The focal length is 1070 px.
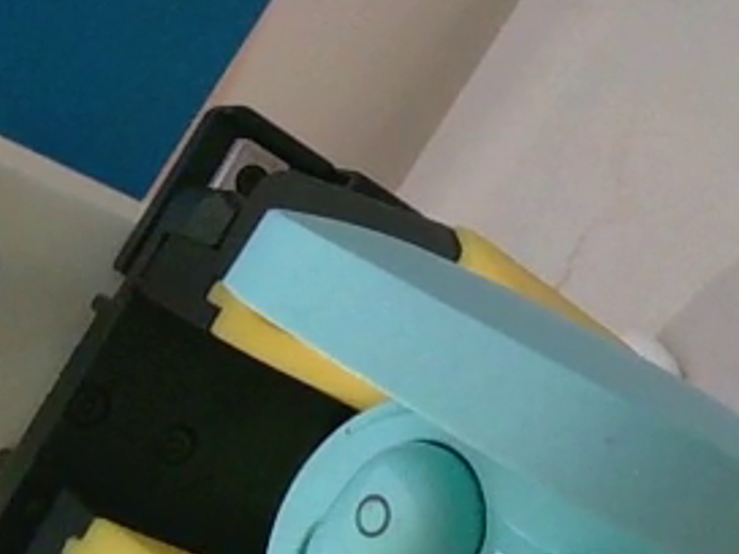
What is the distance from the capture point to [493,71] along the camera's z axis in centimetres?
72.8

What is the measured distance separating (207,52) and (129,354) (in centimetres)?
59.5

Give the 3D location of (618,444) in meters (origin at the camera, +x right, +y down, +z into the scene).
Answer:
(0.019, 0.013, 0.080)

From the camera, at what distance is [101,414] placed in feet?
0.54

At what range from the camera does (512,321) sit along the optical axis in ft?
0.29

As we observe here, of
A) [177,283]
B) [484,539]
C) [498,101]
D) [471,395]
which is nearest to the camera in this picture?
[471,395]

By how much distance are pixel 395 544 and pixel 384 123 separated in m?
0.71

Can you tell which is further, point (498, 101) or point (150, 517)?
point (498, 101)

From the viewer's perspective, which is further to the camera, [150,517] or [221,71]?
[221,71]

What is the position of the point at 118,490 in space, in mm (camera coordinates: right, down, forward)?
(-36, 31, 165)

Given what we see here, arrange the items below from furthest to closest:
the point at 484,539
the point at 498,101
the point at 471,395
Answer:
1. the point at 498,101
2. the point at 484,539
3. the point at 471,395

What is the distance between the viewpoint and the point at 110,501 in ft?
0.54

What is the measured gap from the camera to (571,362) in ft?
0.28

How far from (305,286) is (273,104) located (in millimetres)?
681

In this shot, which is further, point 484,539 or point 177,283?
point 177,283

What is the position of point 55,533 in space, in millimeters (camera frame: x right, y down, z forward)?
(-42, 35, 153)

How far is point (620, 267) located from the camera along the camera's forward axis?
562 mm

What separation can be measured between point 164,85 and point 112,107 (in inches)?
1.40

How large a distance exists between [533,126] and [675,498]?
0.61m

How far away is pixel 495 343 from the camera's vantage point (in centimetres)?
8.4

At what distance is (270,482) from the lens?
0.17 meters

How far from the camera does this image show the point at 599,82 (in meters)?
0.64

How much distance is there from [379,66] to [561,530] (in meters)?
0.71
